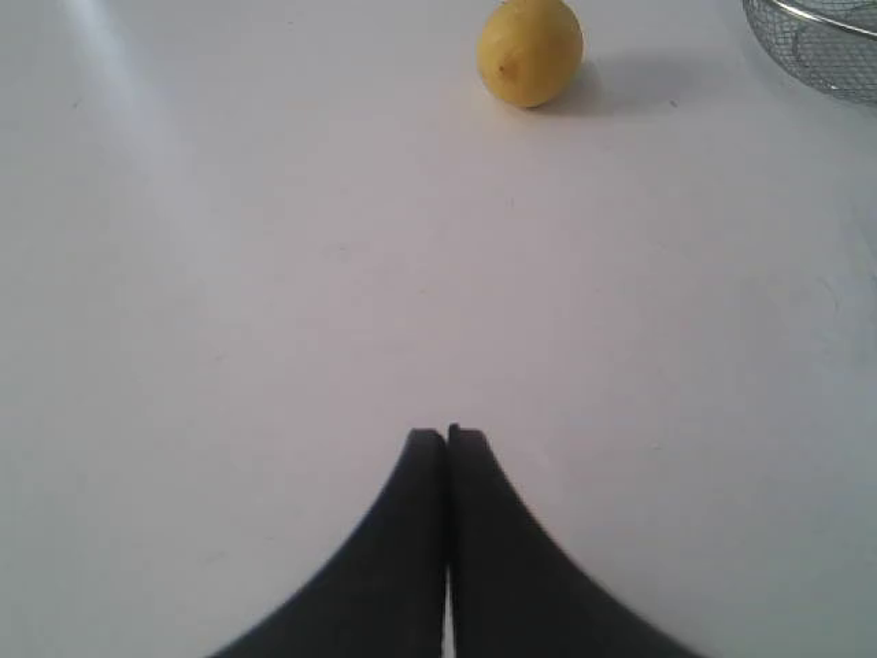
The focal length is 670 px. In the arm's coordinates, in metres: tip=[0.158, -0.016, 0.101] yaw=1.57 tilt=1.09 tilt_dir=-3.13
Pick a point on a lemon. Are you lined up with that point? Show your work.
Lemon: pixel (530, 51)
Spot straight below the gripper: (453, 657)
Error right in the image ≈ 0.046 m
Error up in the image ≈ 0.271 m
Image right, in the arm's axes = (cos(yaw), sin(yaw)) = (cos(1.57), sin(1.57)) = (0.001, 1.000)
Image up, in the arm's axes = (-sin(yaw), cos(yaw)) = (-1.000, 0.001)
Move = error right · image right + error up · image up = 0.046 · (0.001, 1.000) + 0.271 · (-1.000, 0.001) = (-0.271, 0.046) m
Goal = tip + move = (0.158, -0.016) + (-0.271, 0.046) = (-0.113, 0.030) m
Distance to move = √((-0.271)² + 0.046²) = 0.275 m
Lined up (within 0.02 m)? 0.275 ≥ 0.02, so no
